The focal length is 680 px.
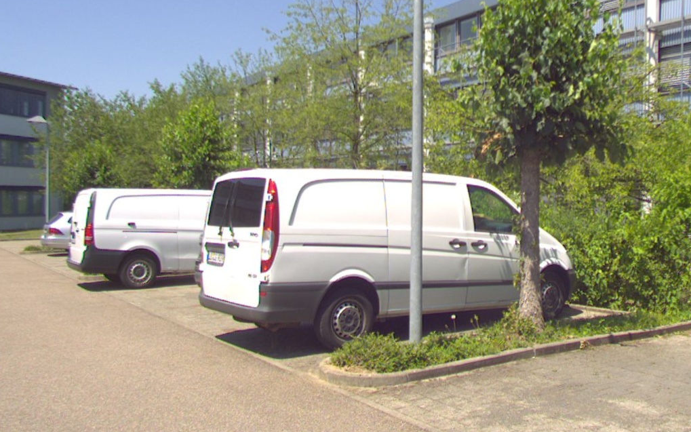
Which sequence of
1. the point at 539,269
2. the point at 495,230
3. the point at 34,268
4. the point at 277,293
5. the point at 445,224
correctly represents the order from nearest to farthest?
the point at 277,293 → the point at 539,269 → the point at 445,224 → the point at 495,230 → the point at 34,268

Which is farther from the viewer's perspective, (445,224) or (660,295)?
(660,295)

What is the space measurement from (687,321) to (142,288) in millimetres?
9575

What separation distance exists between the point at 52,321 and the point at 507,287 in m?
6.27

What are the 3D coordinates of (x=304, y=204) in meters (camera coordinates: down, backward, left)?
(-0.11, -6.85, 0.39)

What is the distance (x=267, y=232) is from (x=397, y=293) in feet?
5.75

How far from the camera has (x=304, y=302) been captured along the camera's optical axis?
673cm

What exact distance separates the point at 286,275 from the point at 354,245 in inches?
32.1

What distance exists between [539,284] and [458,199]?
4.99ft

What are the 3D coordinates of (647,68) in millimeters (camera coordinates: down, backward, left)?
(-3144, -14142, -6613)

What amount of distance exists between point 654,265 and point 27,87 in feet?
156

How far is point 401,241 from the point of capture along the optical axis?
7.40 meters

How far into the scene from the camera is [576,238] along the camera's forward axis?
9.77 m

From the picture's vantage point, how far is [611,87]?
22.0 feet

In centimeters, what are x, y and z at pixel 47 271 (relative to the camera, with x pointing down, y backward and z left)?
(138, -1848, 760)

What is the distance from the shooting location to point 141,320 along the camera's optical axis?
9.61m

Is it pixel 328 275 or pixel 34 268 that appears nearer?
pixel 328 275

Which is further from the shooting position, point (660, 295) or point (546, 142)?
point (660, 295)

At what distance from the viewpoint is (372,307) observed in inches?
285

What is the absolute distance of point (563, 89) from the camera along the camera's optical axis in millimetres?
6790

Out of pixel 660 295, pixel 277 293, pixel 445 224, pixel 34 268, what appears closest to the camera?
pixel 277 293

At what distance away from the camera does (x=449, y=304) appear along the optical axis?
25.6ft

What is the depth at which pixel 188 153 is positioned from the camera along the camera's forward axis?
1607cm
